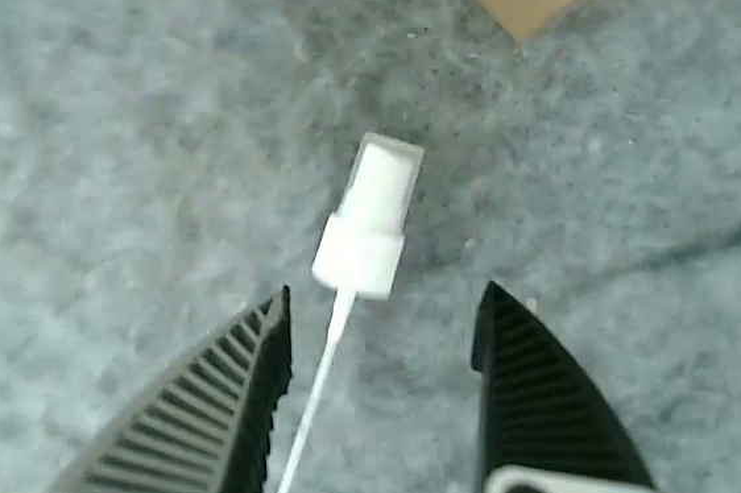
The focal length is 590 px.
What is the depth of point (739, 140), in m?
0.16
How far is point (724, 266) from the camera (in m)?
0.17
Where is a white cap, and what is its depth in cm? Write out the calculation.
Location: (361, 244)
Endpoints: (346, 293), (393, 139)
Size in the image = √((393 - 346)² + (293 - 139)²) = 161 px
True size ≈ 4.4 cm
Distance from the camera = focal length · true size / size in the image = 590 · 4.4 / 161 = 16.1 cm
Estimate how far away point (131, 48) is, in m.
0.17
